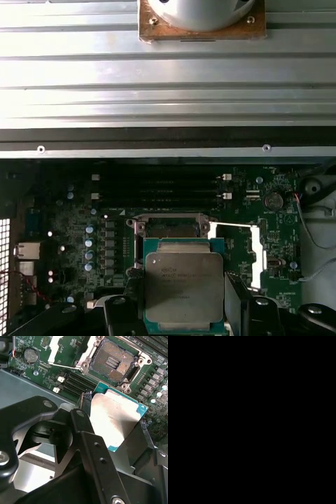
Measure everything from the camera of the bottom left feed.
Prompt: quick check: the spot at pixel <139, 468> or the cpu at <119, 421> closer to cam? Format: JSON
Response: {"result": "spot at pixel <139, 468>"}

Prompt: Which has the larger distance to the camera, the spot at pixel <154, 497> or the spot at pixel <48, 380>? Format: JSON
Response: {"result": "spot at pixel <48, 380>"}

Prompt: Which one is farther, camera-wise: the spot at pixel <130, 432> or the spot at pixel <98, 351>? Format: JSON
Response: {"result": "spot at pixel <98, 351>"}

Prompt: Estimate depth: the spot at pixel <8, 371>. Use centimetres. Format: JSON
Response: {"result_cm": 30.0}

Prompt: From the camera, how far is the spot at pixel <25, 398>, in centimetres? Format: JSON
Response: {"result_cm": 27.2}

